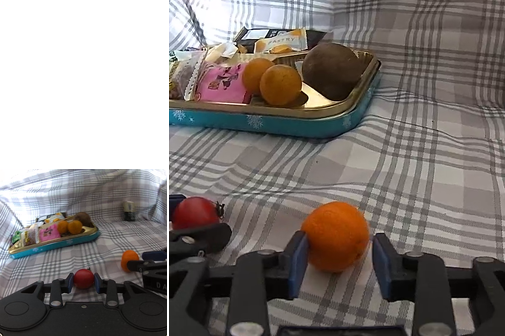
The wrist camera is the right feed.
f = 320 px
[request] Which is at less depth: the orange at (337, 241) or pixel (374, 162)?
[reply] The orange at (337, 241).
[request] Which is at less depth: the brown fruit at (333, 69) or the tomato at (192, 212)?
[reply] The tomato.
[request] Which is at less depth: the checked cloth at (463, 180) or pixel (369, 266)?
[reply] Pixel (369, 266).
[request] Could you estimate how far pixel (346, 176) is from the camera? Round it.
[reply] ~25 centimeters.
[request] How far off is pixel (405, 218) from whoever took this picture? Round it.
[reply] ~22 centimeters.
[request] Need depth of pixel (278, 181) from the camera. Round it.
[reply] ~25 centimeters.
